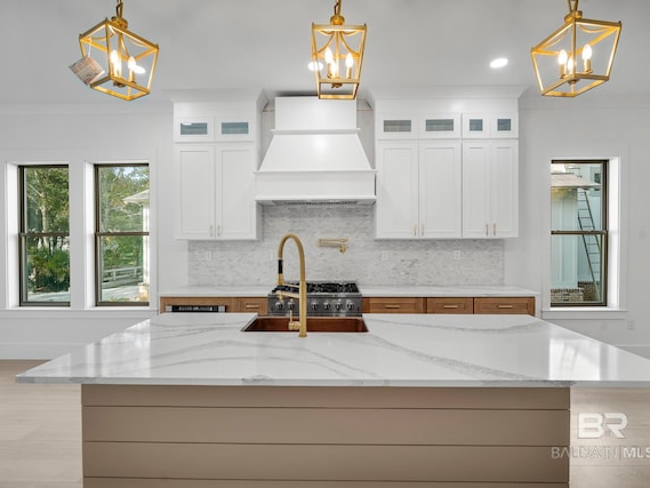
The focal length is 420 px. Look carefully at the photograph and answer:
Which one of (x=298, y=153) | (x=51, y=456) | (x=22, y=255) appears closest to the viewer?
(x=51, y=456)

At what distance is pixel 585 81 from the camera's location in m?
4.72

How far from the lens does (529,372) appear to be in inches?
57.4

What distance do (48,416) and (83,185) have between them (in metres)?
2.71

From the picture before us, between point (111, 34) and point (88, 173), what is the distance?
3.95 metres

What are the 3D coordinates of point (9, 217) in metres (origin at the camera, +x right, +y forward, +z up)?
(-3.80, 5.09, 0.32)

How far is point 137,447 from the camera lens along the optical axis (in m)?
1.62

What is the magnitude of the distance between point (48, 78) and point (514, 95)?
187 inches

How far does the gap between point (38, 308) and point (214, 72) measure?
11.7ft

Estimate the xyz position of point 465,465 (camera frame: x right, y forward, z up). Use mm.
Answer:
(529, 1582, -834)

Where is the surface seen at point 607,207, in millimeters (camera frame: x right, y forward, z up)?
(3314, 4927, 429)

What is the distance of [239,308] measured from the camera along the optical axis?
418 centimetres

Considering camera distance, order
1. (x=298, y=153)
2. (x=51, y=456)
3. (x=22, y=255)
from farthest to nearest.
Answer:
1. (x=22, y=255)
2. (x=298, y=153)
3. (x=51, y=456)

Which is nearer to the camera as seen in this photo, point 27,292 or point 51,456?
point 51,456

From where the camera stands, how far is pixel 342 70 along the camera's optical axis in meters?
3.60

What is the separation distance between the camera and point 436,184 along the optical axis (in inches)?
175

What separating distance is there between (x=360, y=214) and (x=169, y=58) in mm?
2481

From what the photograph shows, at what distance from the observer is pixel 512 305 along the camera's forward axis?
161 inches

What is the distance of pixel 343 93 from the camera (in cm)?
450

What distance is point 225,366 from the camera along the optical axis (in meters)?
1.52

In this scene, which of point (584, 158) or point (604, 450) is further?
point (584, 158)

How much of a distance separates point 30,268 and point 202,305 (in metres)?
2.69

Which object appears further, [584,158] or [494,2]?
[584,158]
